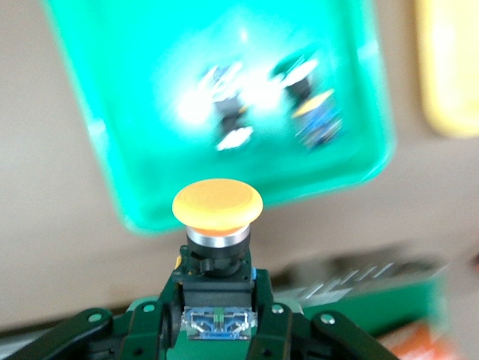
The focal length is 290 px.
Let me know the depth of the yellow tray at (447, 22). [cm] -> 25.0cm.
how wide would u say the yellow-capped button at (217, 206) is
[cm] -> 4.1cm.
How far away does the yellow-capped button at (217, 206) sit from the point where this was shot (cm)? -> 12.8cm.
